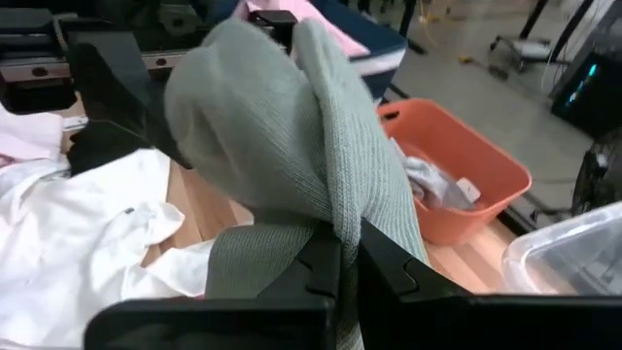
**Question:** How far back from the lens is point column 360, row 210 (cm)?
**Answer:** around 9.4 cm

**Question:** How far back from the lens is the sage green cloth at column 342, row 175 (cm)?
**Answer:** around 9.3 cm

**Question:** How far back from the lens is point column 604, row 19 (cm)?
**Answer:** around 239.2 cm

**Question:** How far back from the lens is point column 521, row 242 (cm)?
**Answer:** around 21.1 cm

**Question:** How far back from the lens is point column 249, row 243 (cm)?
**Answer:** around 10.8 cm

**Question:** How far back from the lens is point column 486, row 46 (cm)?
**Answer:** around 341.1 cm

